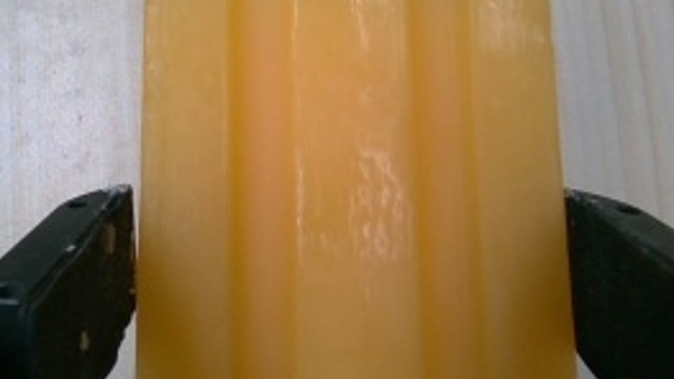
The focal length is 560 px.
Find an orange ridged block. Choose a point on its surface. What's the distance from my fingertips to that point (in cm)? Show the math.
Where the fingertips would meet: pixel (330, 208), depth ≈ 11.2 cm
Orange ridged block: pixel (357, 326), depth ≈ 7.9 cm
Forward = object depth − fingertip depth = 7.9 − 11.2 = -3.3 cm
Right of the fingertips ≈ 0.1 cm
Down from the fingertips ≈ 1.5 cm
Straight-line distance = √(forward² + right² + down²) = √((-3.3)² + 0.1² + 1.5²) = 3.6 cm
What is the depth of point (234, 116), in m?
0.09
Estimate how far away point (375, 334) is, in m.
0.08
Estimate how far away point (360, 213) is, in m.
0.08
